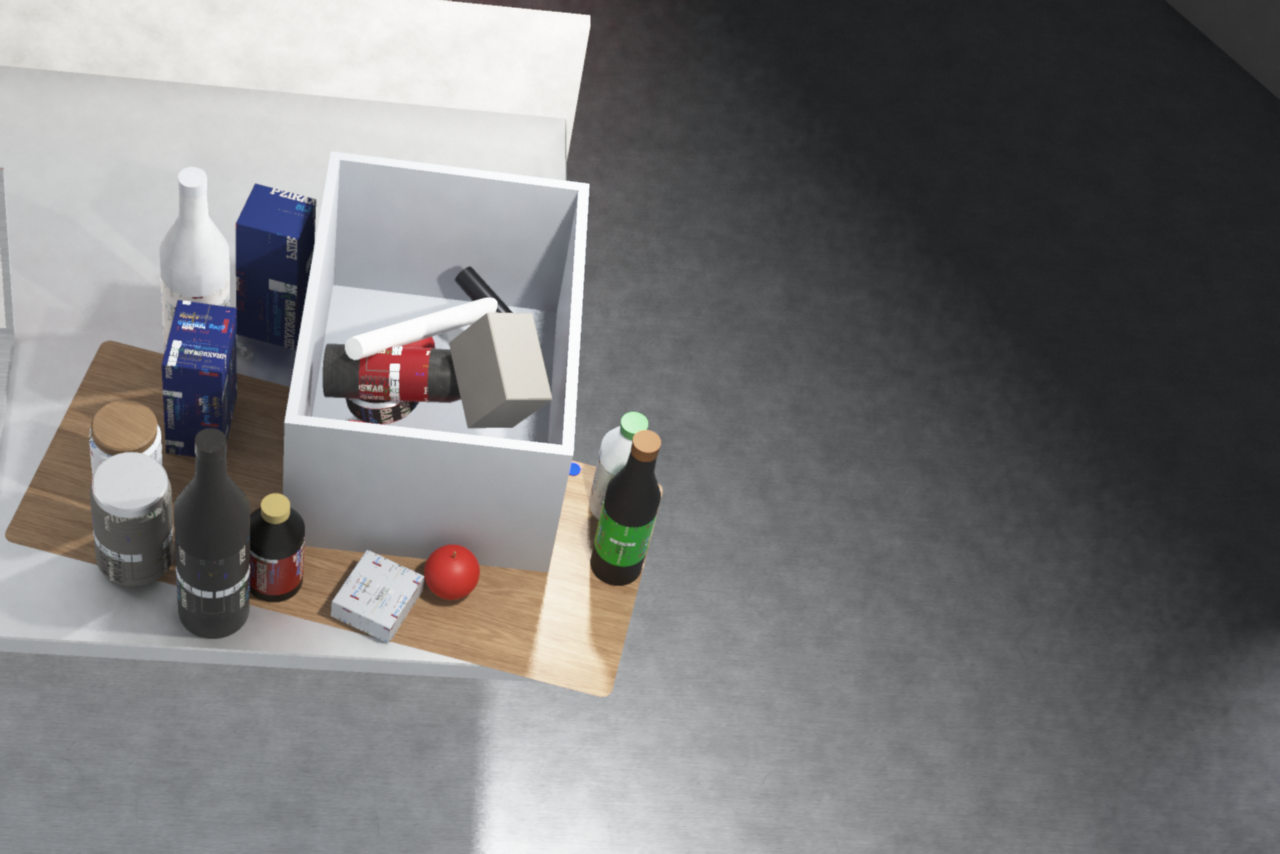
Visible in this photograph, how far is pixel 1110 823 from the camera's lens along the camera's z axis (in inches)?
120.14

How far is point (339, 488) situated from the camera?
86.91 inches

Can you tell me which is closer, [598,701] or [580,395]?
[598,701]

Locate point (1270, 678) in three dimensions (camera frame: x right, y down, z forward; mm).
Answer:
(1000, 399, 3259)

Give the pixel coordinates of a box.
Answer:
(377,596)

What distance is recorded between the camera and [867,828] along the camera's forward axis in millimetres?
2985

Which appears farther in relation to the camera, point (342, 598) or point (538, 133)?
point (538, 133)

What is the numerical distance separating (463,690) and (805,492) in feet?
2.23

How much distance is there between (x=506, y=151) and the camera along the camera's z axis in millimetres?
2725

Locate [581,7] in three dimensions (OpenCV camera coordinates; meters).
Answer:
(-0.114, -0.817, 4.002)

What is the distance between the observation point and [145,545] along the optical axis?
2169 mm

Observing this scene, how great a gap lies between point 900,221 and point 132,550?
196.1 centimetres

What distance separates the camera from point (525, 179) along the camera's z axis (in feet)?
7.84

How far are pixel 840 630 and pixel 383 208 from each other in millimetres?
1138

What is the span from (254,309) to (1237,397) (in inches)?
76.02

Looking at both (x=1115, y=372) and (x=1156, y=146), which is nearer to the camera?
(x=1115, y=372)

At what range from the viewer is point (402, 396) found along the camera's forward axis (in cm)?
225.9

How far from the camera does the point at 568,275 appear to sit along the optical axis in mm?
2403
